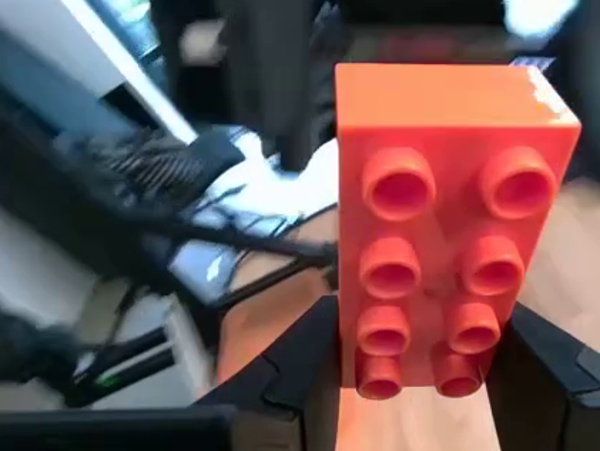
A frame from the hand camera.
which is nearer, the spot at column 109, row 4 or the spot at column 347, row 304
spot at column 347, row 304
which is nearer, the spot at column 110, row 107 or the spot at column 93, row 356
spot at column 93, row 356
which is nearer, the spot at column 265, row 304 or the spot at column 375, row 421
spot at column 375, row 421
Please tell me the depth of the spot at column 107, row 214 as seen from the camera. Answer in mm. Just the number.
525
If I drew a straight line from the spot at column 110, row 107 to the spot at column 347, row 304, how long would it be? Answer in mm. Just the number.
3528
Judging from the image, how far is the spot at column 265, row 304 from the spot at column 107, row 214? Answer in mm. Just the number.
202
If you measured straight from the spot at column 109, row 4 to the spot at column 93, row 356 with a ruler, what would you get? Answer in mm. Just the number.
3008
